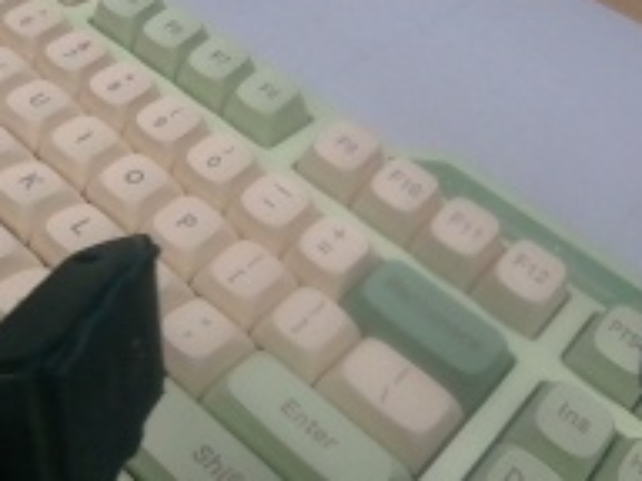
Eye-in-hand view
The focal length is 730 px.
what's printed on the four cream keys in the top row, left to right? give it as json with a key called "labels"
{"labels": ["F9", "F10", "F11", "F12"]}
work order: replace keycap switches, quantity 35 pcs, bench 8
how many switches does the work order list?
the work order lists 35 pcs.
Answer this for the image: the keyboard seen at (142, 175) closer to the camera than the spot at pixel (48, 465)? Answer yes or no.
No.
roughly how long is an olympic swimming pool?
50 metres
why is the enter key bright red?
the enter key isn't red, it's a pale green.
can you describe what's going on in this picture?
a keyboard with cream and green keys fills most of the view, seen at an angle on a pale bluish surface. a dark, angular object, likely part of the gripper, pokes in from the lower left and covers some of the keys. the image is a bit blurry.
